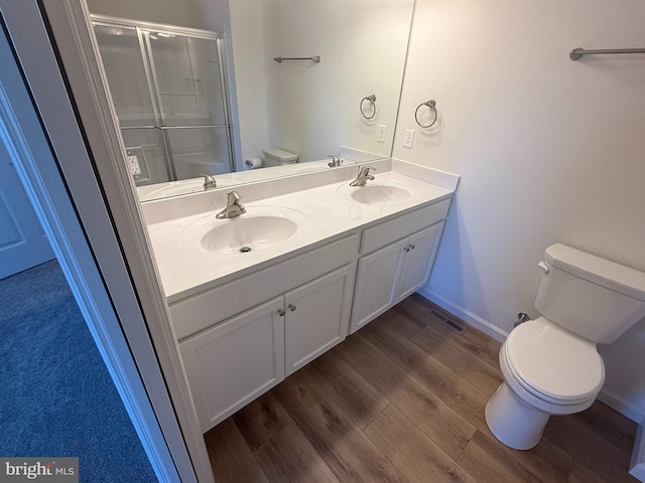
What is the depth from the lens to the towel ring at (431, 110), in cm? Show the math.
Opposite edges: (426, 100), (426, 129)
Real size parallel to the image plane: about 17.2 cm
Size in pixels = 129 - 100 = 29 px
Focal length: about 290 px
Depth = focal length * real size / size in pixels = 290 * 17.2 / 29 = 172.0 cm
